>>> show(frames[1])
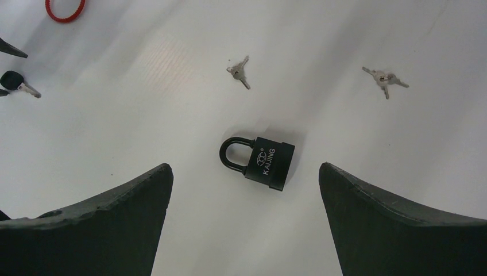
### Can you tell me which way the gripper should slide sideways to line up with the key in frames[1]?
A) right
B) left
B

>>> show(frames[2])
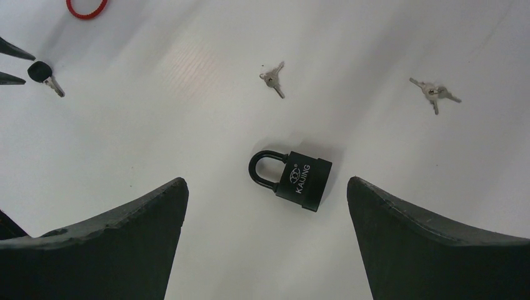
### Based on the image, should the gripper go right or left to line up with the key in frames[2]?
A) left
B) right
A

